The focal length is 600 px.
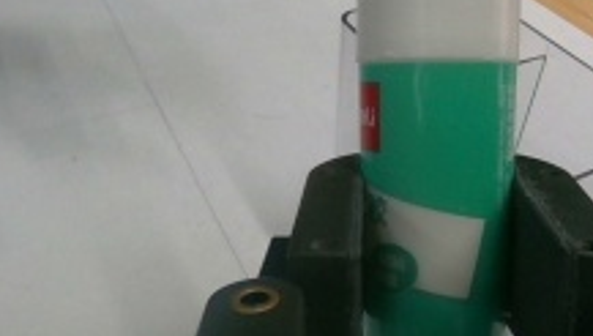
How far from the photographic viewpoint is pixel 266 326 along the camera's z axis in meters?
0.065

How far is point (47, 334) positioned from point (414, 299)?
180 millimetres

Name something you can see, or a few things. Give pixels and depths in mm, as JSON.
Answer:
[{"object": "green-and-white glue stick", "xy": [438, 184], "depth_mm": 86}]

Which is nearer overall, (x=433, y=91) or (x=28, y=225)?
(x=433, y=91)

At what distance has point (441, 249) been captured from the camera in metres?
0.087

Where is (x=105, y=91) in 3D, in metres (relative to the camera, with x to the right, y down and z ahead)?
(-0.103, -0.042, 0.345)

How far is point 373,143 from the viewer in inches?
3.58

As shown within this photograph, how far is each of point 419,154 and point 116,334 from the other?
0.578 feet

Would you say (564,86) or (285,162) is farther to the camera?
(285,162)

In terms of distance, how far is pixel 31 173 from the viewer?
0.961 feet

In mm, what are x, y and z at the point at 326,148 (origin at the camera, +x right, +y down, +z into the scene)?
(17, -10, 308)

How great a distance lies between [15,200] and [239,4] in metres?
0.213

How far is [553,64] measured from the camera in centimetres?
19.5

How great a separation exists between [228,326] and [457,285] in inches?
1.49

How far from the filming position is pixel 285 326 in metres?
0.065

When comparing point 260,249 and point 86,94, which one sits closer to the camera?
point 260,249

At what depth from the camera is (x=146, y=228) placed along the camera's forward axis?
0.267 metres

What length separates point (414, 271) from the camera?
0.290ft
